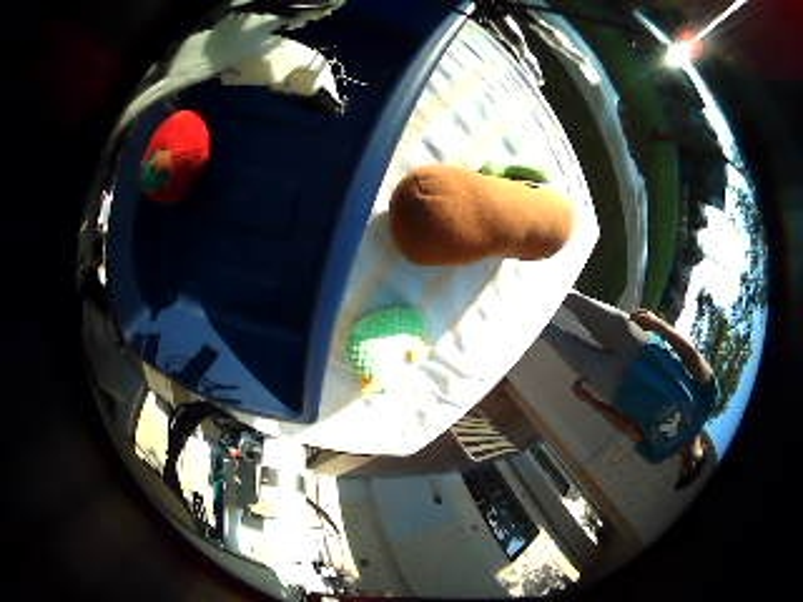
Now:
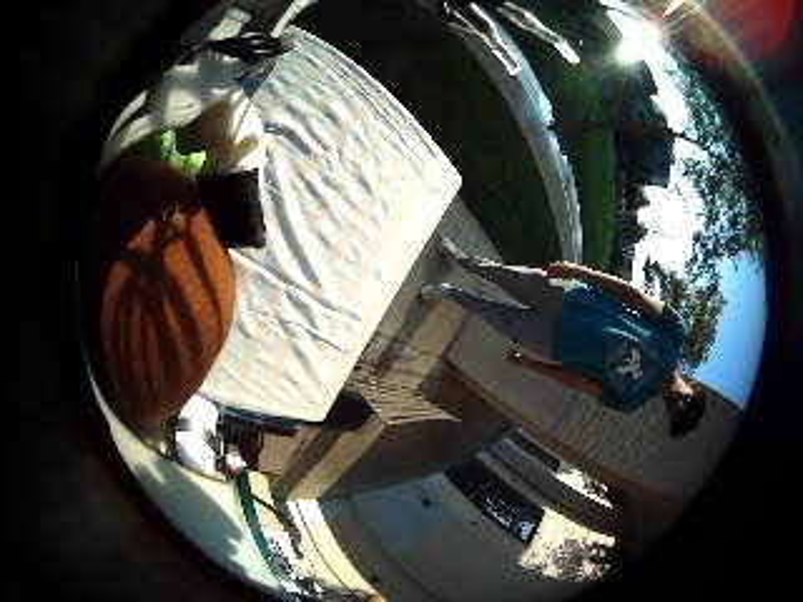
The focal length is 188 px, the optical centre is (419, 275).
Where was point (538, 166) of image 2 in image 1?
[616, 178]
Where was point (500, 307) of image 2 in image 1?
[577, 341]
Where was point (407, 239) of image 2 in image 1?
[549, 304]
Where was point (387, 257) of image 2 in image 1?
[529, 324]
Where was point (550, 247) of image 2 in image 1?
[618, 266]
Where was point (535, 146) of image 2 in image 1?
[615, 156]
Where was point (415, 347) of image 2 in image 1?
hidden
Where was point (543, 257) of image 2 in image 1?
[610, 276]
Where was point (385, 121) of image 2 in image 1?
[556, 165]
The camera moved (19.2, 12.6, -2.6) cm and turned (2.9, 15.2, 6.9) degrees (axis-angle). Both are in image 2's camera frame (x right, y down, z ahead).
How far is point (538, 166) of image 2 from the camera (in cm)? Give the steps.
In image 1: (616, 178)
Lens distortion: too large to triangulate
Depth by eye ≈ 203.1 cm
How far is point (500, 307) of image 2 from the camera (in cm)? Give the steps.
In image 1: (577, 341)
Lens distortion: too large to triangulate
Depth by eye ≈ 113.7 cm
